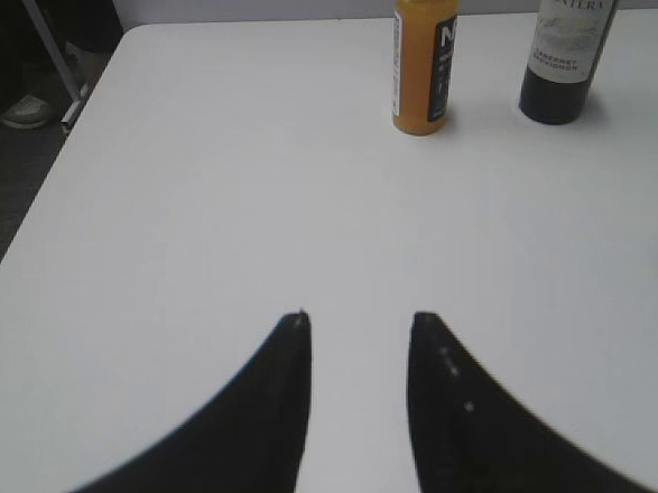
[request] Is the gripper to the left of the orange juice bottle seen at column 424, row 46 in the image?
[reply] Yes.
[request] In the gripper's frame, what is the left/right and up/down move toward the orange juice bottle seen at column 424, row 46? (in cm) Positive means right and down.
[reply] [6, -4]
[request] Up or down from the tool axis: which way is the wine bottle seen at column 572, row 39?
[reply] up
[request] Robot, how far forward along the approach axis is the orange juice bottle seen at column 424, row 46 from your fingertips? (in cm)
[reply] 36
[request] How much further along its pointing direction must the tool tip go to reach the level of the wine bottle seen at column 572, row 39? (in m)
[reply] 0.37
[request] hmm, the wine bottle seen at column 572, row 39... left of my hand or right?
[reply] right
